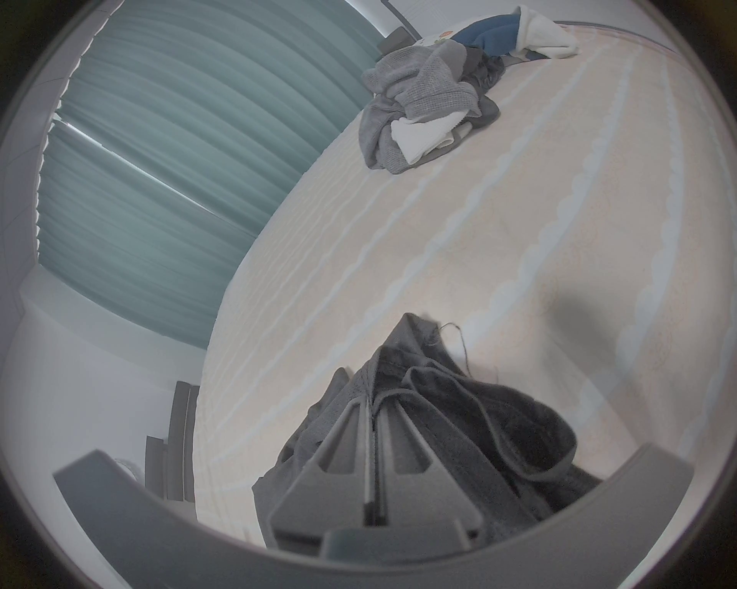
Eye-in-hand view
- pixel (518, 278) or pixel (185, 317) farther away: pixel (185, 317)
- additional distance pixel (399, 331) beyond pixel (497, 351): 3.5cm
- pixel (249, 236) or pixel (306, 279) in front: pixel (306, 279)
